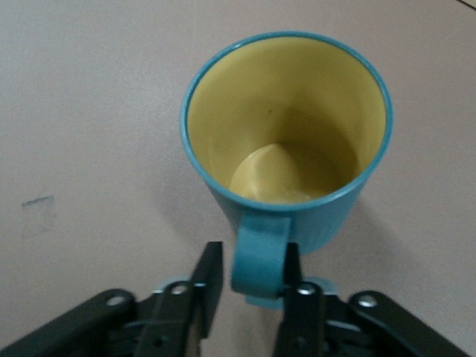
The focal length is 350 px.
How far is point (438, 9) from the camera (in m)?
0.296
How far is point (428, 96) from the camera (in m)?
0.252
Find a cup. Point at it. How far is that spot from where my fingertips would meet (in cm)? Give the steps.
Where the fingertips would meet: at (251, 276), depth ≈ 16.4 cm
Cup: at (286, 117), depth ≈ 21.2 cm
Ahead = object depth - fingertip depth = 21.2 - 16.4 = 4.8 cm
Right of the fingertips ≈ 1.9 cm
Down from the fingertips ≈ -7.8 cm
Distance = √(ahead² + right² + down²) = √(4.8² + 1.9² + (-7.8)²) = 9.4 cm
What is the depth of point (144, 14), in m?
0.307
